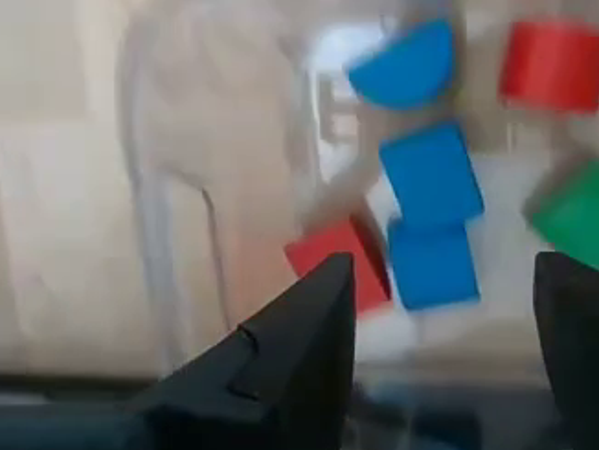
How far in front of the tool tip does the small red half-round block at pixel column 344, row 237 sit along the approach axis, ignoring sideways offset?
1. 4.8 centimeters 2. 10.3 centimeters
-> 2.
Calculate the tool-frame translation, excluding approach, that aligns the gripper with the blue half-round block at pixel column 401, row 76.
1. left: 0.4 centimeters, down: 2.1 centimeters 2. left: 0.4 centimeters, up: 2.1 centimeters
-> 2.
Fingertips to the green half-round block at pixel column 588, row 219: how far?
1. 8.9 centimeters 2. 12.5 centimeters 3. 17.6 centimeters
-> 2.
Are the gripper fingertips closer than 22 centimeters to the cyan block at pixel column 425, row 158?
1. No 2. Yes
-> 2.
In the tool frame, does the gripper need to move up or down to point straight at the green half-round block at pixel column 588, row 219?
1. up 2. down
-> 2.
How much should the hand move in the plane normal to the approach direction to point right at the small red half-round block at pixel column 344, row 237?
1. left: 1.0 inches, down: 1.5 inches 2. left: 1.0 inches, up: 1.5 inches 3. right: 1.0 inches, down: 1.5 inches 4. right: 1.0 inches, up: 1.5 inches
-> 1.
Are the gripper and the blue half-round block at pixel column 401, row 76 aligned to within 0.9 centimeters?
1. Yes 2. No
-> 2.
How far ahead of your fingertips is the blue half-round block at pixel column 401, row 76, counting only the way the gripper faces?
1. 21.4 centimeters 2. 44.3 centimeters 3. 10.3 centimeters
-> 3.
